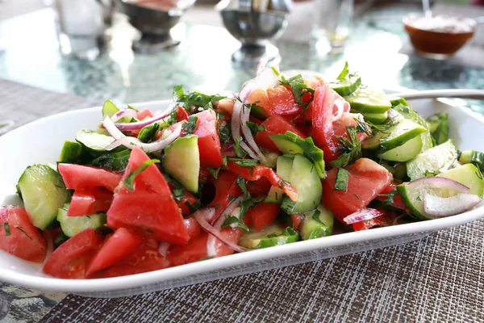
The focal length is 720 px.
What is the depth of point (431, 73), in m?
0.812
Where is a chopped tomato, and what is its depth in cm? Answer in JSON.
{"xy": [148, 203], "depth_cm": 40.5}
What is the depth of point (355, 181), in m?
0.449
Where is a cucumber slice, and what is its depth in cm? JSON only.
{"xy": [419, 191], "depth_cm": 44.7}
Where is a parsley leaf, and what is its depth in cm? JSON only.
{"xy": [136, 173], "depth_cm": 40.3}
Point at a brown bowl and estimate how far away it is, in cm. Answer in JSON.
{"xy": [438, 34], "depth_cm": 80.7}
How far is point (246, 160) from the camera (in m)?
0.442
